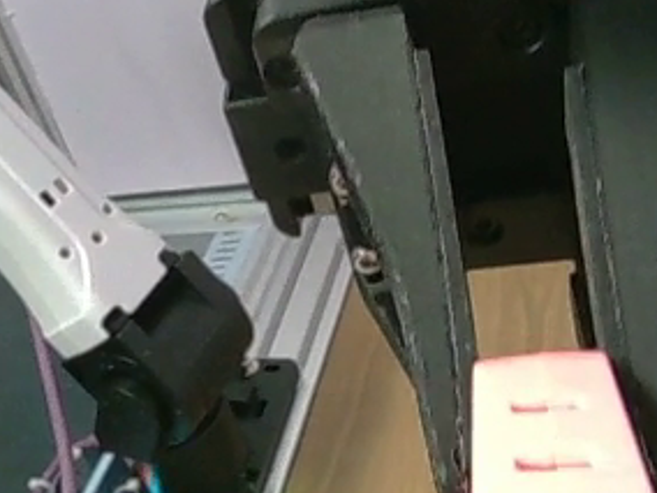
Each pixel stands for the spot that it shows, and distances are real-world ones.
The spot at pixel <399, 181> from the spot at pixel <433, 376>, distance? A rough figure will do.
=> about 1 in
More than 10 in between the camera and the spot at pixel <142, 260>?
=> yes
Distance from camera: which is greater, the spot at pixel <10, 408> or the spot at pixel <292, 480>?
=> the spot at pixel <10, 408>
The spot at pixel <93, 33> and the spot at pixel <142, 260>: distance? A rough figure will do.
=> about 14 in
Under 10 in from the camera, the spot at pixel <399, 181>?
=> yes
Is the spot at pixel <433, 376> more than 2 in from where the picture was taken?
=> yes
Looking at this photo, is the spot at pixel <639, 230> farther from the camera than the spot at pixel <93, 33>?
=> no
